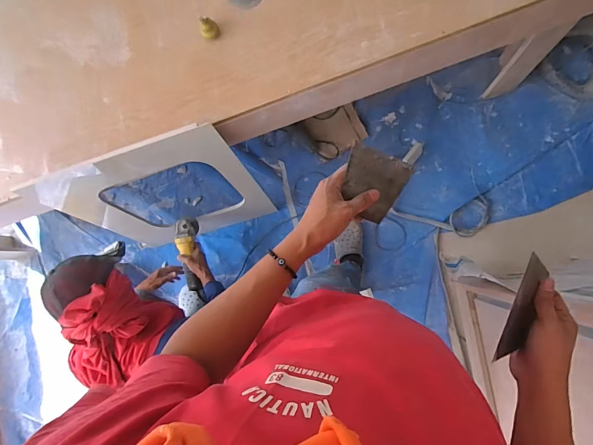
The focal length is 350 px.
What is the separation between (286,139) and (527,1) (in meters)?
0.92

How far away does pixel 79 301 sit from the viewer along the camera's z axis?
81.9cm

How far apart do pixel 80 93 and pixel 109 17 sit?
0.23 meters

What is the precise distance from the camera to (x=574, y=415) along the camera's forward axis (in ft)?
1.92

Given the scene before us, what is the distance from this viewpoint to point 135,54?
1.01 meters

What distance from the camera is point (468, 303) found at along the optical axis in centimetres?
128.7

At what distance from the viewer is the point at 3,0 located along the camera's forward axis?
104.0 cm

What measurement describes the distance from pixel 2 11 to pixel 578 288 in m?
1.66

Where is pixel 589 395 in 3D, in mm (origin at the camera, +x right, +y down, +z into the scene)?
(486, 289, 568)

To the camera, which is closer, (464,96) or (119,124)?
(119,124)

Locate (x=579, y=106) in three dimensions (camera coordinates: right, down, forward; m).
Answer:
(1.063, -0.428, 1.374)

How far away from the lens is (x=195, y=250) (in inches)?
51.51

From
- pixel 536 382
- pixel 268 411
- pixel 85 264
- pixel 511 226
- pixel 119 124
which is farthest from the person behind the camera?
pixel 511 226

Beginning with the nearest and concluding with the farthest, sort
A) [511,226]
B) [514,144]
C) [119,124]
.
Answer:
[119,124]
[514,144]
[511,226]

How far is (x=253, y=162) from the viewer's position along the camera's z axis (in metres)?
1.53

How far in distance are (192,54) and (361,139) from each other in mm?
747

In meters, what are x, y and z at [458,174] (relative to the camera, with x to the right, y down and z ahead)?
(0.646, -0.185, 1.431)

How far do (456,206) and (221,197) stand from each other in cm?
97.6

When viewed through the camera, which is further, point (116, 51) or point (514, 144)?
point (514, 144)

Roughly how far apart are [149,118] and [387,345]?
916 millimetres

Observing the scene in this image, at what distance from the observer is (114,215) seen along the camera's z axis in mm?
1611

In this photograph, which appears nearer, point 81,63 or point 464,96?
point 81,63

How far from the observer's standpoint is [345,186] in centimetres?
52.2
